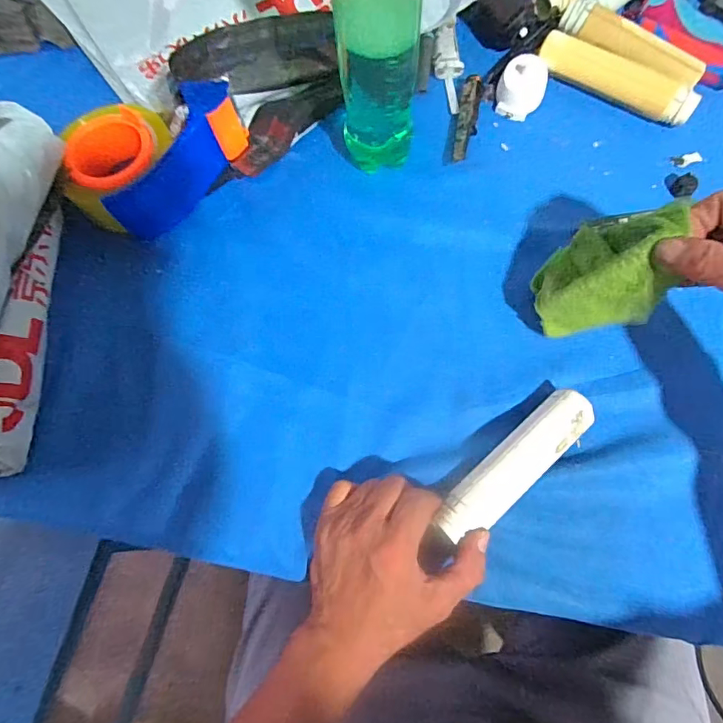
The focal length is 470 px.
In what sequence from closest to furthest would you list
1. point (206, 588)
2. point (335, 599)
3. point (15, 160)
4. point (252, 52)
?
point (335, 599) < point (15, 160) < point (252, 52) < point (206, 588)

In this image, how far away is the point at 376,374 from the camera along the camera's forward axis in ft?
1.295

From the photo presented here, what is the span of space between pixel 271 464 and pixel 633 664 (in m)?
0.350

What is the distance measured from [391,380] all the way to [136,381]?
0.210m

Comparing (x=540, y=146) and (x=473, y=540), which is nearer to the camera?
(x=473, y=540)

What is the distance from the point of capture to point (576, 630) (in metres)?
0.415

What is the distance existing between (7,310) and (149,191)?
145 millimetres

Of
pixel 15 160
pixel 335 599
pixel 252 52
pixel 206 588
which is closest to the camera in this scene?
pixel 335 599

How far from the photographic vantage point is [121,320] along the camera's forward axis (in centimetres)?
41.2

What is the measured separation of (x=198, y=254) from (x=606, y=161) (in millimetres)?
391

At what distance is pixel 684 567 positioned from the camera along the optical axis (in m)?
0.337

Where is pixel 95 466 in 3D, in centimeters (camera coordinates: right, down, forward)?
(-21.0, 8.3, 38.3)

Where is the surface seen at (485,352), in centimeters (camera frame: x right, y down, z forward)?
(10.3, -0.7, 38.6)

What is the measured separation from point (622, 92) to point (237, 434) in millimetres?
475

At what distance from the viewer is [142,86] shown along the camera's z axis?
0.475 meters

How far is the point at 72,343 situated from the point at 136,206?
12.7cm

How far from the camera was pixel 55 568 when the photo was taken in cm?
54.6

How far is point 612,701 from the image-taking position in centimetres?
38.6

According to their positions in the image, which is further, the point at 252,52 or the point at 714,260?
the point at 252,52

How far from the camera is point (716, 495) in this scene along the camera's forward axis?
34.9 cm

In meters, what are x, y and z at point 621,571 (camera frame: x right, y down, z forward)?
(0.190, 0.153, 0.342)

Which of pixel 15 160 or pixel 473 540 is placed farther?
pixel 15 160

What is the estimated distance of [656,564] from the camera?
1.117 feet
